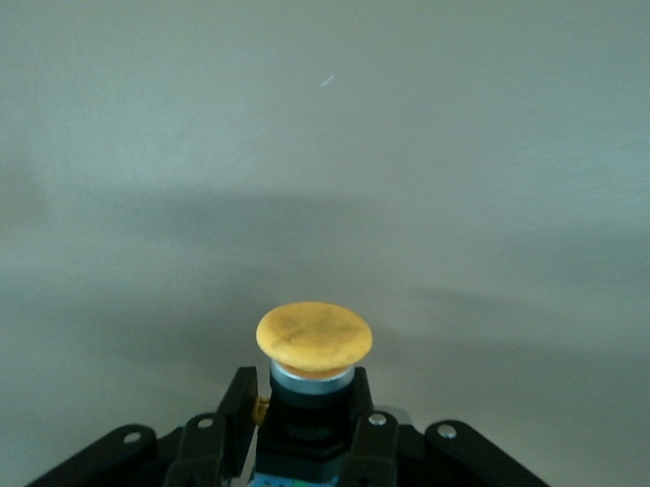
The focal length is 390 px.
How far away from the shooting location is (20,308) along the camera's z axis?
30.0 centimetres

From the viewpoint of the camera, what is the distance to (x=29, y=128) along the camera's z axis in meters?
0.276

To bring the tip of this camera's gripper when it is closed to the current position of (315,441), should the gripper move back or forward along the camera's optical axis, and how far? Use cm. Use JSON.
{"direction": "back", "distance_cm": 2.9}

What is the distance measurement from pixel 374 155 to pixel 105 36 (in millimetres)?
195

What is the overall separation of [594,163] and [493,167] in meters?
0.052

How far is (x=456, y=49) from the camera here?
8.52 inches

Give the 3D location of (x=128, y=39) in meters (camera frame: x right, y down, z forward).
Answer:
(-0.129, -0.134, 0.253)

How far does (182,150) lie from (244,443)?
0.190m

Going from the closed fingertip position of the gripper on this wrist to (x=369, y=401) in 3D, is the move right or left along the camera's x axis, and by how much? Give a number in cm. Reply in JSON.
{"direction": "right", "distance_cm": 2.5}

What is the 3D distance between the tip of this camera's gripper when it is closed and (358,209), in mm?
115

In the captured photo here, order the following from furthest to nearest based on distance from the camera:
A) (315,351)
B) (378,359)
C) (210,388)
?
(210,388) > (378,359) > (315,351)

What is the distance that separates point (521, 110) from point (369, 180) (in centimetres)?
9.1

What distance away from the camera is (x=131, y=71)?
0.839ft

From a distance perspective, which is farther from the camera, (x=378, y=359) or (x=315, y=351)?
(x=378, y=359)

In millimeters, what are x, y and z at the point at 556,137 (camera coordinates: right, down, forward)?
(124, -59, 212)

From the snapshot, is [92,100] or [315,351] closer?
[315,351]

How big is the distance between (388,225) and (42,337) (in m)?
0.276

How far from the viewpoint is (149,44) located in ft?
0.823

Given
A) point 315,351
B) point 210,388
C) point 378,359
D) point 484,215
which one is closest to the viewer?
point 315,351

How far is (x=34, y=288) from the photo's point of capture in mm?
295

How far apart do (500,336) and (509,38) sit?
0.168 m

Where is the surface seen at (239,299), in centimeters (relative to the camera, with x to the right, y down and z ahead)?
(-5.9, 3.6, 26.2)

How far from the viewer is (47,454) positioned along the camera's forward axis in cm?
31.4

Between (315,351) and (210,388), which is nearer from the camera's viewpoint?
(315,351)

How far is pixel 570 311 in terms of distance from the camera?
22.2 centimetres

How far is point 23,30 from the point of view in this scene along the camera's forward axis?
267mm

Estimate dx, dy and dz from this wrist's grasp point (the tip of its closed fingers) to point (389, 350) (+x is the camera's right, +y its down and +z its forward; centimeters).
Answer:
(5.0, 0.6, 8.2)
